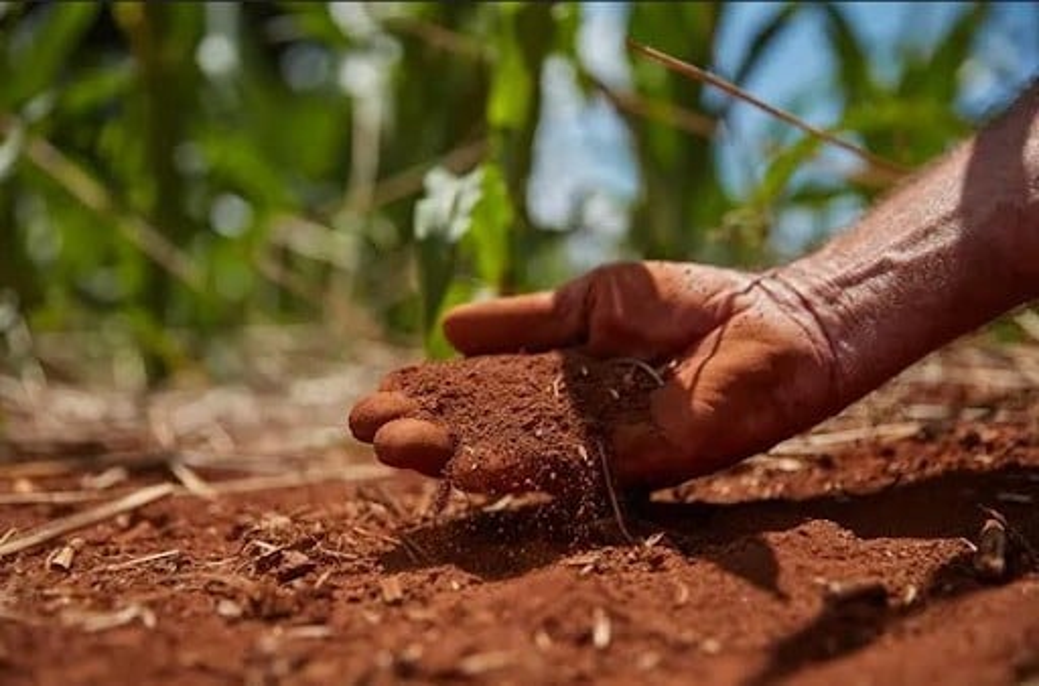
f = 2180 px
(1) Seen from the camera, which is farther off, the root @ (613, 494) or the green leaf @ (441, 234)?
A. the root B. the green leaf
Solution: B.
